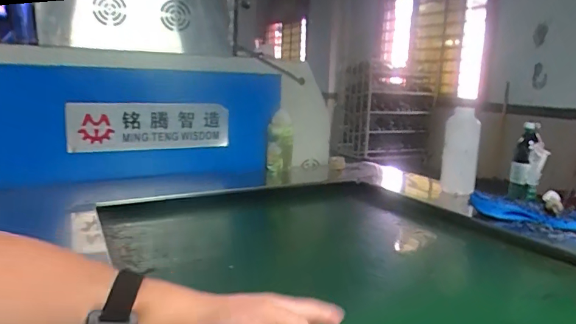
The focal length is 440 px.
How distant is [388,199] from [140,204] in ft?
2.42

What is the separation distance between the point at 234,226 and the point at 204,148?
1.023 ft

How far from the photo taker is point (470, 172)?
1.28 metres

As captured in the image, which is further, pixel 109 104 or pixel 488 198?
pixel 109 104

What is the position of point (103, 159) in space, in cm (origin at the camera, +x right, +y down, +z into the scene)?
(-56.6, -0.8, 134.1)

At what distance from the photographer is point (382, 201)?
1373 mm

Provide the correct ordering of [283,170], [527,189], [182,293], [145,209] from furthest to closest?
[283,170] → [145,209] → [527,189] → [182,293]

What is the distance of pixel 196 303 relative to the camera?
0.34 metres

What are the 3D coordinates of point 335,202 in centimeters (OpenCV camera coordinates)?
(15.3, 13.2, 141.8)

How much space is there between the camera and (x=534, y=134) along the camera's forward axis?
112.1cm

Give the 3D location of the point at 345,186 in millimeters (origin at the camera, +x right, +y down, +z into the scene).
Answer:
(184, 77, 1397)

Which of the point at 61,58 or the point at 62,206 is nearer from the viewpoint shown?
the point at 61,58

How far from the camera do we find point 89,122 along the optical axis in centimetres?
128.7

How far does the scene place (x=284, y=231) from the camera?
4.692 ft

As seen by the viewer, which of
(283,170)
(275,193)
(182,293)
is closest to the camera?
(182,293)

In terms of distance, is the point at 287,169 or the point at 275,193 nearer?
the point at 275,193

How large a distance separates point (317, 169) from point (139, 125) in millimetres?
715

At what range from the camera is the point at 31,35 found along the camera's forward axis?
1.30 metres

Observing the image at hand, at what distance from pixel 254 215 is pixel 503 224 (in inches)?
27.51

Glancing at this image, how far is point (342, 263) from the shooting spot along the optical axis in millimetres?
1501

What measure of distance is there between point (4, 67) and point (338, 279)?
3.906ft

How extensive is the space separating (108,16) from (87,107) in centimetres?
26.9

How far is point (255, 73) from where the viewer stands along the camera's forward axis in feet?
5.36
